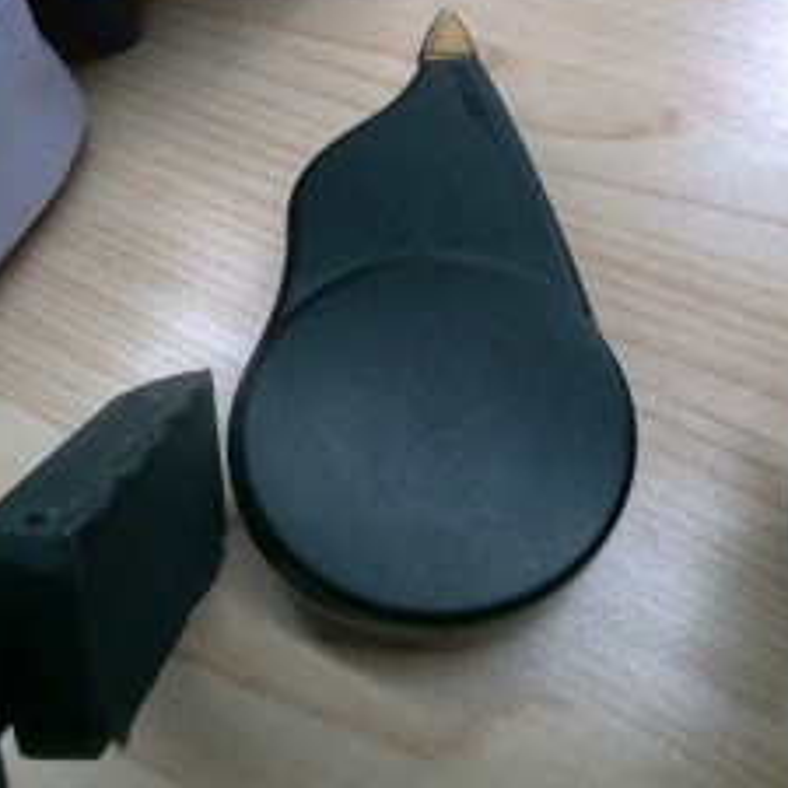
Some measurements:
Query: Estimate the black teardrop-shaped correction tape dispenser's real width, not how big it looks in the image.
Result: 4.9 cm
Query: The black teardrop-shaped correction tape dispenser — depth?
Result: 9.1 cm
